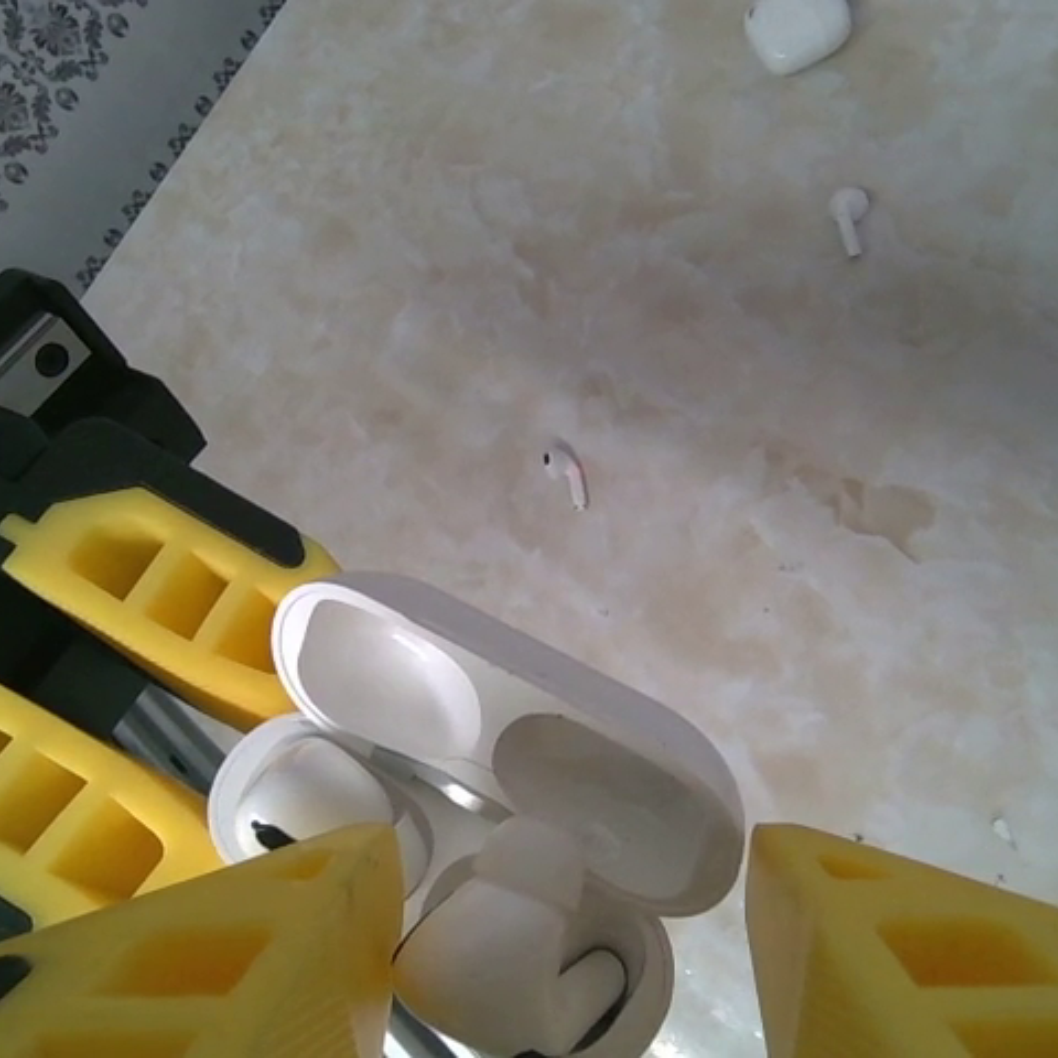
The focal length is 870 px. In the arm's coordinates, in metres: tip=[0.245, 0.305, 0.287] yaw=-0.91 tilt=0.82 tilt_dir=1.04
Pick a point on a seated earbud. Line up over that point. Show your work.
Seated earbud: pixel (477, 970)
Where the gripper would land: (574, 865)
Gap right in the image ~ -0.008 m
Gap up in the image ~ -0.009 m
Image right, in the arm's axes = (cos(yaw), sin(yaw)) = (cos(-0.91), sin(-0.91)) = (0.614, -0.790)
Image up, in the arm's axes = (-sin(yaw), cos(yaw)) = (0.790, 0.614)
Move = gap right * image right + gap up * image up = -0.008 * (0.614, -0.790) + (-0.009) * (0.790, 0.614) = (-0.012, 0.001) m
New position = tip + move = (0.245, 0.305) + (-0.012, 0.001) = (0.233, 0.306) m
Distance to move = sqrt((-0.012)**2 + 0.001**2) = 0.012 m
Lined up before the move (within 0.02 m)? 0.012 < 0.02, so yes
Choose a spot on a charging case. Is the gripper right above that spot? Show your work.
Charging case: pixel (477, 726)
Where the gripper would land: (574, 865)
Gap right in the image ~ -0.013 m
Gap up in the image ~ 0.016 m
Image right, in the arm's axes = (cos(yaw), sin(yaw)) = (cos(-0.91), sin(-0.91)) = (0.614, -0.790)
Image up, in the arm's axes = (-sin(yaw), cos(yaw)) = (0.790, 0.614)
Move = gap right * image right + gap up * image up = -0.013 * (0.614, -0.790) + 0.016 * (0.790, 0.614) = (0.005, 0.020) m
New position = tip + move = (0.245, 0.305) + (0.005, 0.020) = (0.250, 0.325) m
Distance to move = sqrt(0.005**2 + 0.020**2) = 0.021 m
Lined up (within 0.02 m)? 0.021 >= 0.02, so no
